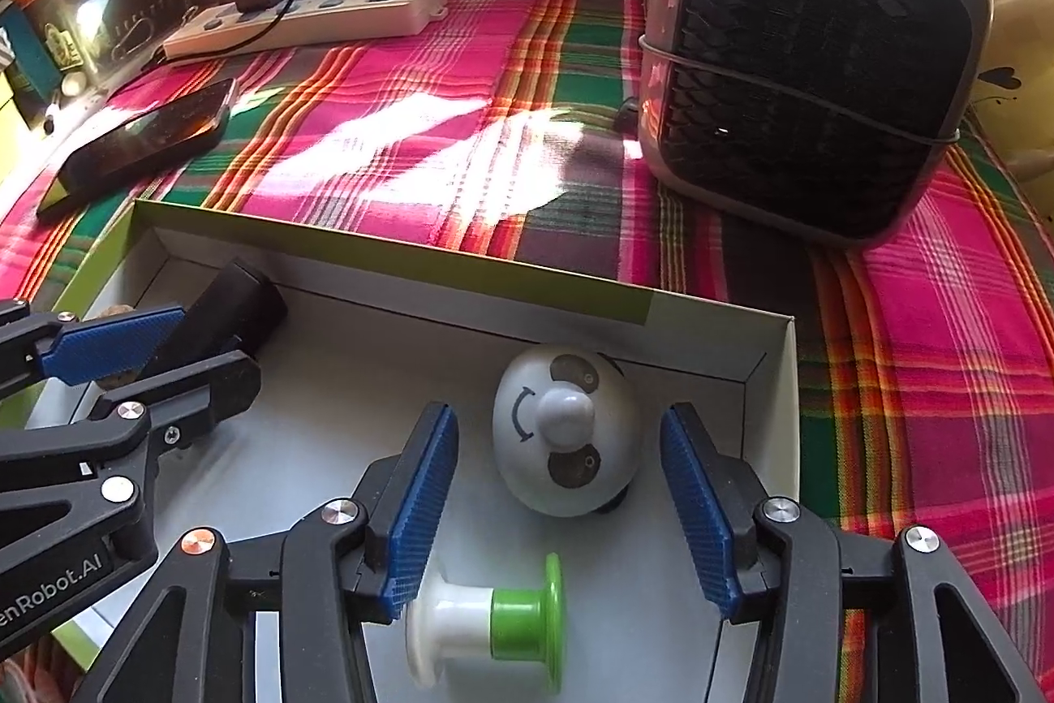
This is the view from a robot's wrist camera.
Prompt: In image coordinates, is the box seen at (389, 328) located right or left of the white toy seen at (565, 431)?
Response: left

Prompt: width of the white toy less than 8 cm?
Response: yes

